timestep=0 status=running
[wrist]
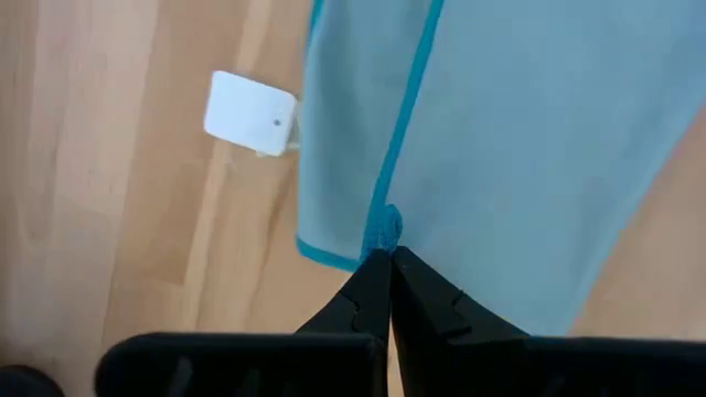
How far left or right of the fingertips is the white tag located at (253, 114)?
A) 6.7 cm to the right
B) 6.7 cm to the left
B
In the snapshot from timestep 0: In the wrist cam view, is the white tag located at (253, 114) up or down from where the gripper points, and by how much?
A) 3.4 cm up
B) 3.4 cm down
A
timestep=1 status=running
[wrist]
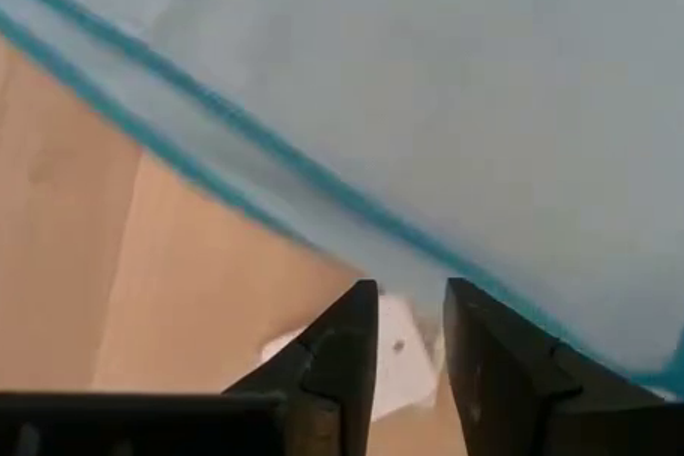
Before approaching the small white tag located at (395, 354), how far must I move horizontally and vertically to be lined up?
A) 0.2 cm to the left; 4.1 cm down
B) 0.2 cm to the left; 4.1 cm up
A
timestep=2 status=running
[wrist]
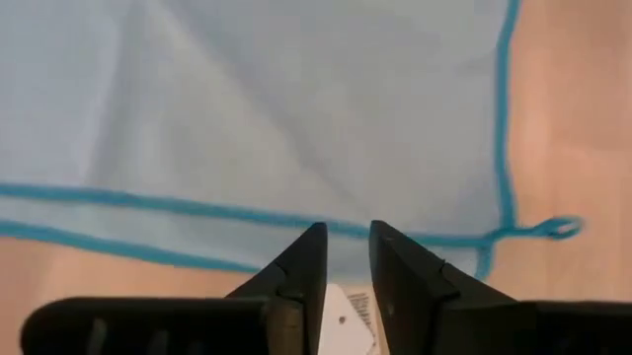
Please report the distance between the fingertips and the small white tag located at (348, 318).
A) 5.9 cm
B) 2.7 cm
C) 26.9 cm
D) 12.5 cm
A
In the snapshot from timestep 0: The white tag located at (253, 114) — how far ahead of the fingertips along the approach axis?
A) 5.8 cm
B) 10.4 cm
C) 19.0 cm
B
